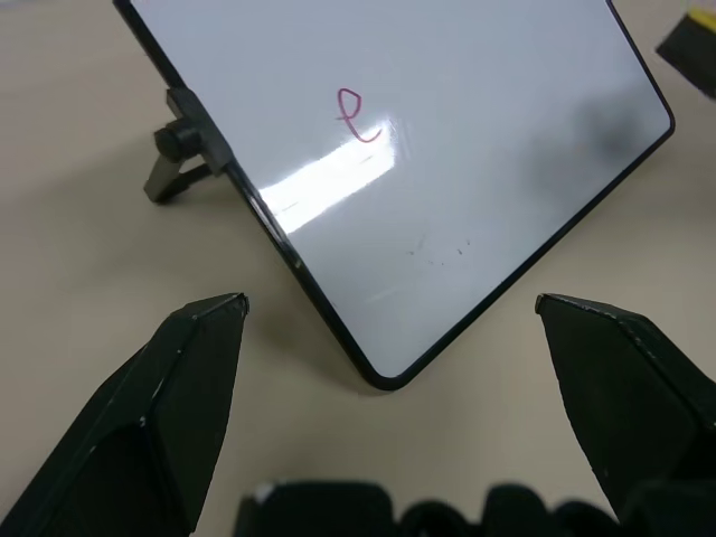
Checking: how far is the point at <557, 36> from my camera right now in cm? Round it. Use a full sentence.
Along the camera's viewing axis, the point at <557, 36> is 25 cm out.

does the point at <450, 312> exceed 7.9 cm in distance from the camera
yes

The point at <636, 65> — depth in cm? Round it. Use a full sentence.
From the viewpoint of this photo, the point at <636, 65> is 28 cm away.

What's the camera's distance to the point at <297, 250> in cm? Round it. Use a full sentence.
The distance from the camera to the point at <297, 250> is 16 cm.

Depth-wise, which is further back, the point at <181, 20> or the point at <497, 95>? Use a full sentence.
Of the point at <181, 20> and the point at <497, 95>, the camera is farther from the point at <497, 95>.

